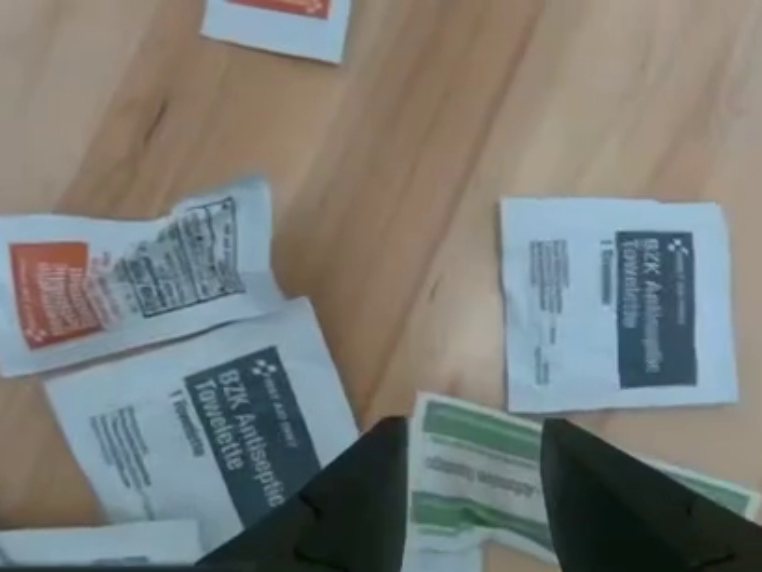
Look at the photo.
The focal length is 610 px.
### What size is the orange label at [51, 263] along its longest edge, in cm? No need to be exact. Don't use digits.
two centimetres

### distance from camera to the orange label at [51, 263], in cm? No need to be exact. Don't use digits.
twelve centimetres

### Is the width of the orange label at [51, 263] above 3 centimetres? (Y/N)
N

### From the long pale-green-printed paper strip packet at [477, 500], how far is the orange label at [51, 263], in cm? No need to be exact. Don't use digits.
ten centimetres

